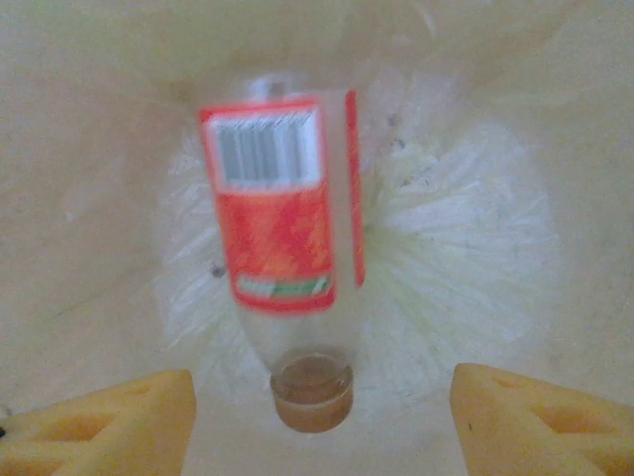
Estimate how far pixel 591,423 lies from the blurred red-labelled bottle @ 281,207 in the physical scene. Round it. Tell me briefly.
~10 cm

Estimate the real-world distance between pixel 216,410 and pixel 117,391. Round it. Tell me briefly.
Roughly 17 cm in a straight line.

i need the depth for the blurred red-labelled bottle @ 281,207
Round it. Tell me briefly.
14 cm.

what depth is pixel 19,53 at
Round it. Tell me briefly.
The depth is 20 cm.

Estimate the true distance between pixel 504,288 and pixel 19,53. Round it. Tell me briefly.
About 27 cm, straight-line.

